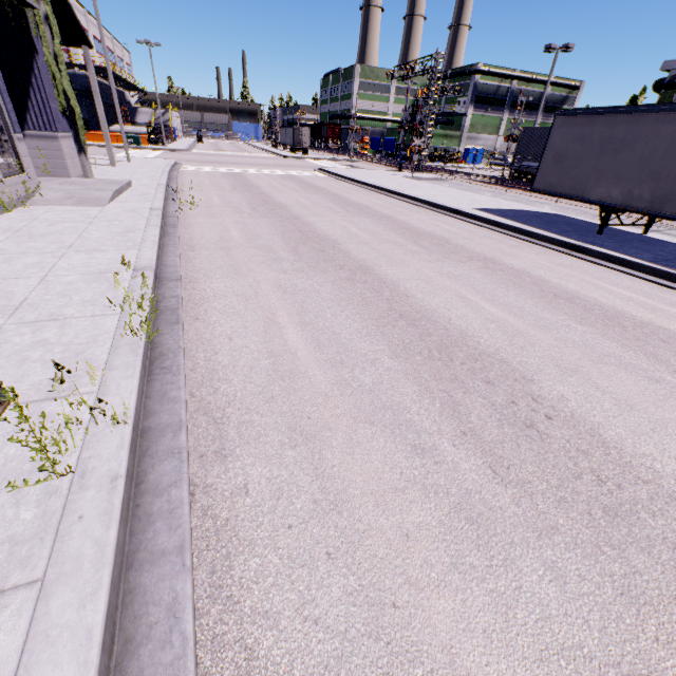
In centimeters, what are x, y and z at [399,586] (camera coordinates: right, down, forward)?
(41, 163, 222)

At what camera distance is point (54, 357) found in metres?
3.64

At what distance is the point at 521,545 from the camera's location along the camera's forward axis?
2.50 metres

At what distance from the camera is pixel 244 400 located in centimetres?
365

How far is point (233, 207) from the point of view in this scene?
1281 cm

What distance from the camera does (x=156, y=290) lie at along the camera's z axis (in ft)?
18.8

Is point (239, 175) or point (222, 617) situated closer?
point (222, 617)

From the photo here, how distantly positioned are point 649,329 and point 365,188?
17590 millimetres

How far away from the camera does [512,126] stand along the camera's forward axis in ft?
111

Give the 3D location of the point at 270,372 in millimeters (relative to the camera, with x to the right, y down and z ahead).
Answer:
(-816, 418, 4113)

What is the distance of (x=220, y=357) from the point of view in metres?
4.31

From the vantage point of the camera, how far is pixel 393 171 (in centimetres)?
3153

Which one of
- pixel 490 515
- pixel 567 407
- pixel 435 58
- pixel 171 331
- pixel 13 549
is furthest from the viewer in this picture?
pixel 435 58

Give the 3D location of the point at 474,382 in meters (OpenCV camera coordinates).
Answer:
(1.71, 0.56, 4.21)

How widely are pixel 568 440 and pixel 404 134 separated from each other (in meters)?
33.8

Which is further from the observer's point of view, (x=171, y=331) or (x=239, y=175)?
(x=239, y=175)

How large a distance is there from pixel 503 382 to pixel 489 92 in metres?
75.4

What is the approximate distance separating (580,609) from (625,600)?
0.35 metres

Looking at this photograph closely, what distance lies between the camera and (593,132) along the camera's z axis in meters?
11.4

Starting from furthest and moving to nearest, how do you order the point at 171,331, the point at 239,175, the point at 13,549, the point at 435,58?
1. the point at 435,58
2. the point at 239,175
3. the point at 171,331
4. the point at 13,549

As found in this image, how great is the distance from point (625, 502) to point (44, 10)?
66.4ft

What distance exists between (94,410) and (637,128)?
49.3 feet

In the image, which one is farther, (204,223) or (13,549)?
(204,223)
